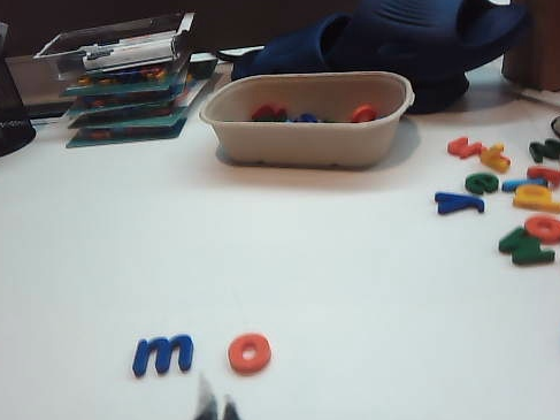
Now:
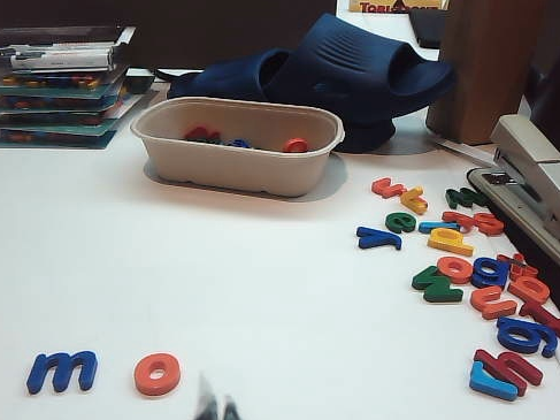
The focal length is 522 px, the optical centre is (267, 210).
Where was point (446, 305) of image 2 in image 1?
[538, 268]
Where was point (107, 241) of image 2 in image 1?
[189, 228]
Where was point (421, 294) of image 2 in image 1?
[509, 257]
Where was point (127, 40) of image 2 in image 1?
[187, 27]
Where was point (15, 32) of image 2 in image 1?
[83, 33]
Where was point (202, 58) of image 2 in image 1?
[262, 33]
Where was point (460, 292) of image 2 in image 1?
[552, 253]
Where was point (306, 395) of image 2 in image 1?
[395, 367]
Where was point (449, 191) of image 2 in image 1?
[532, 145]
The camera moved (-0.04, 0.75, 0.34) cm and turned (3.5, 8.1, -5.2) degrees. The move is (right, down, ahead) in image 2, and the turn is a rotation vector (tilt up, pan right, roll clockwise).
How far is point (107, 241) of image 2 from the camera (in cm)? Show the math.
Same point in image 1: (189, 228)
Lens distortion: small
Without the rotation = (189, 228) rotated by (-3.5, -8.1, 5.2) degrees = (108, 250)
Parallax in y = 250 − 241 = 9 px, too small to triangulate
Estimated depth ≈ 39.6 cm
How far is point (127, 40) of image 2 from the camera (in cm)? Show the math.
Same point in image 1: (187, 27)
Lens distortion: small
Without the rotation = (187, 27) rotated by (-3.5, -8.1, 5.2) degrees = (128, 47)
Parallax in y = 47 − 40 = 7 px, too small to triangulate
Estimated depth ≈ 57.9 cm
